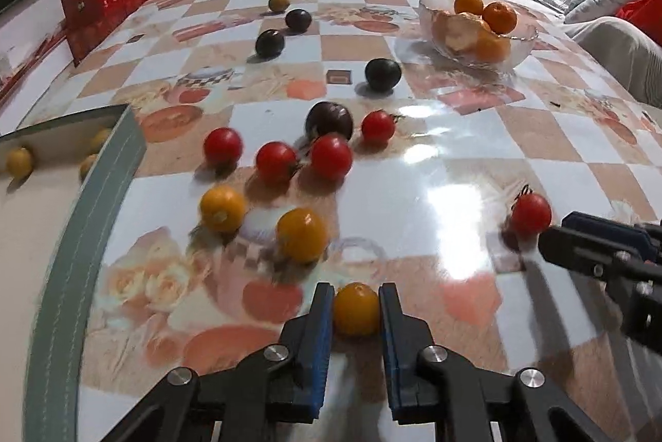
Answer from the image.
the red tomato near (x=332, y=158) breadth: 2 cm
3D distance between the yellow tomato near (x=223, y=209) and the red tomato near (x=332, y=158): 6 cm
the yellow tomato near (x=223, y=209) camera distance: 13 cm
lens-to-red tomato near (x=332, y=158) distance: 15 cm
